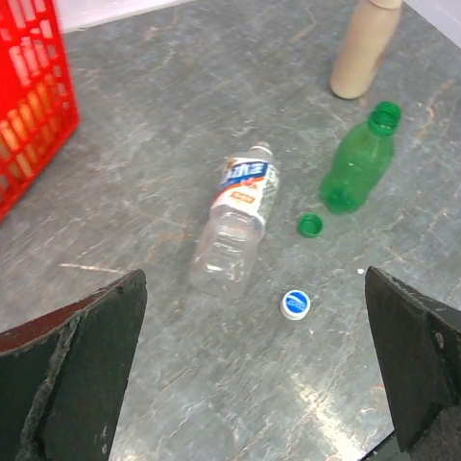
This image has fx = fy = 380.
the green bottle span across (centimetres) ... 5.6
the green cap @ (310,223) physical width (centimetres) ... 2.9
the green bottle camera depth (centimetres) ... 38.9
